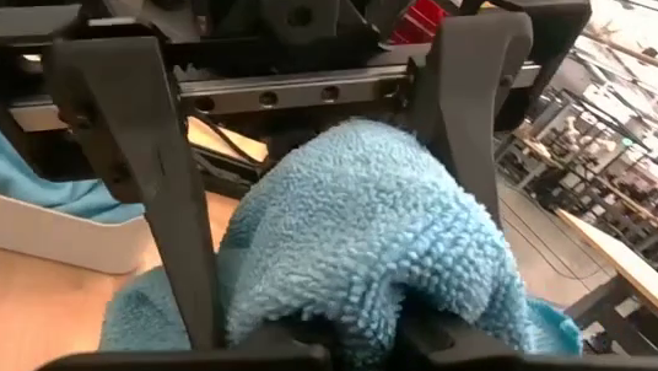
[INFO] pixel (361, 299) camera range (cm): 7
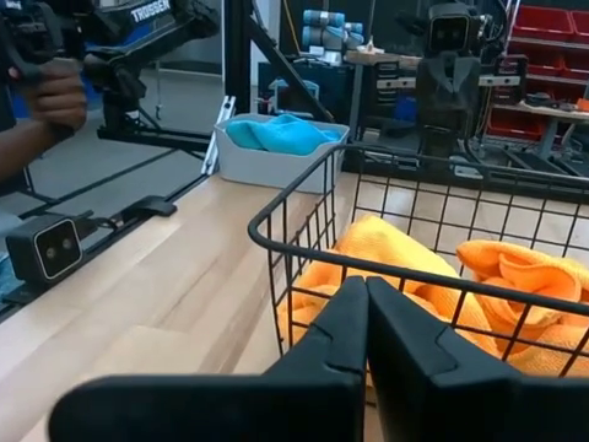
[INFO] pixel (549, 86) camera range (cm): 315
